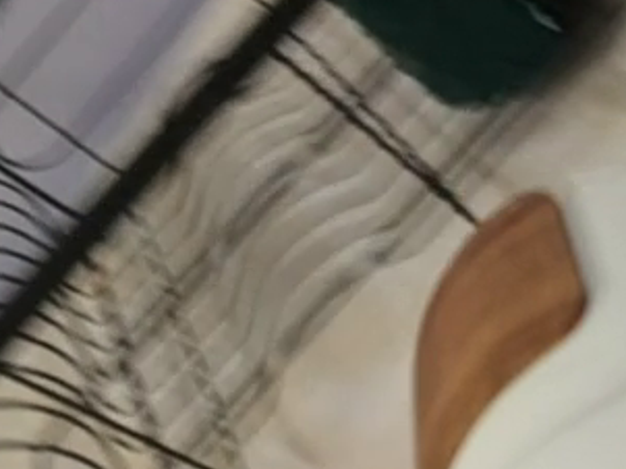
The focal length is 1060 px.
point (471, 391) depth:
4 in
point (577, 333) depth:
4 in
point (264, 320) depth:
19 in
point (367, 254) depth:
18 in
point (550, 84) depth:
17 in
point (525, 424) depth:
4 in
